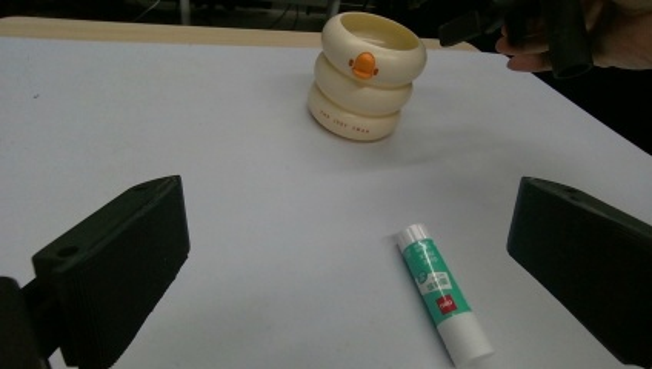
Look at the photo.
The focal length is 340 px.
Is the width of the green label over 4.1 centimetres? Yes or no? No.
To get the green label to the horizontal middle of the wrist-camera image, which way does it need to be moved sideways? Left.
Express, in the camera's frame, the shift needed to bring the green label @ [440, 291] to the location of the glue stick @ [449, 309]: left/right, up/down, forward/back. 0.3 centimetres right / 1.0 centimetres down / 0.8 centimetres back.
For the white cap @ [468, 343] to end up horizontally centred in the image, which way sideways does it need to move? Left.
